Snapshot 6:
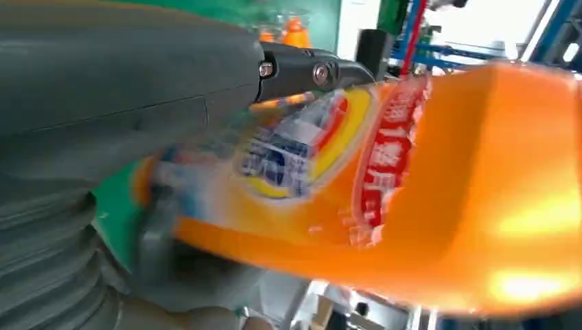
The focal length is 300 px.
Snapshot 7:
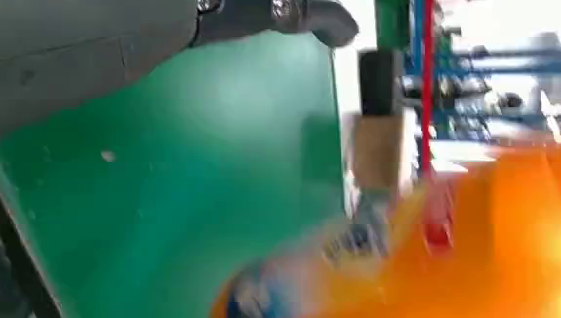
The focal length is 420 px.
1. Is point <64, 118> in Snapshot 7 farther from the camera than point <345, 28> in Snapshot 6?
No
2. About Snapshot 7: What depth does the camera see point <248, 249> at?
Approx. 656 mm
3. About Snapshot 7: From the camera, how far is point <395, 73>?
Approx. 1233 mm
